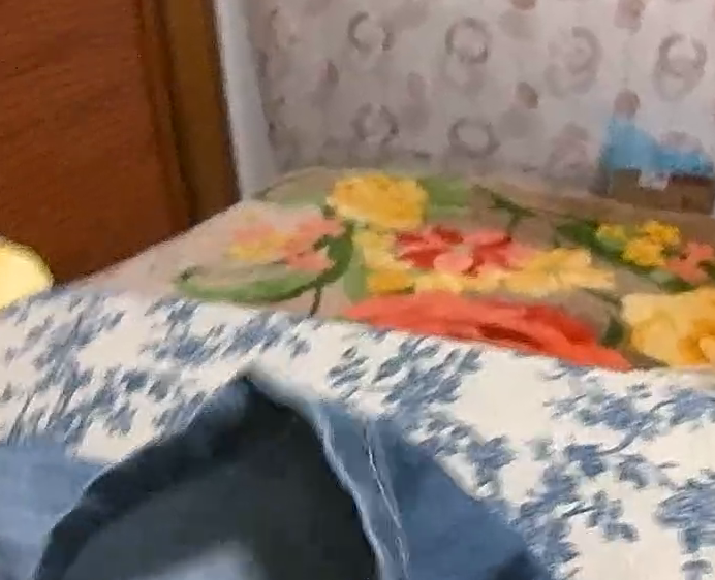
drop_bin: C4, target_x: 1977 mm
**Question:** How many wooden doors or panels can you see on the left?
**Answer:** There is one brown wooden door or panel.

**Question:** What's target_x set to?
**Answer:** target_x is 1977 mm.

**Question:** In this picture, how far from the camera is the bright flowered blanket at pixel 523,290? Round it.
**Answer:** 96 cm

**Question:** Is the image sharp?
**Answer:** No, fairly soft and blurry.

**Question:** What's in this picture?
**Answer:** A bed with a colorful floral cover and a blue-and-white patterned fabric, with dark blue cloth in front, a patterned wall behind and brown wood at left.

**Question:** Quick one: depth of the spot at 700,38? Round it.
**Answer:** 158 cm

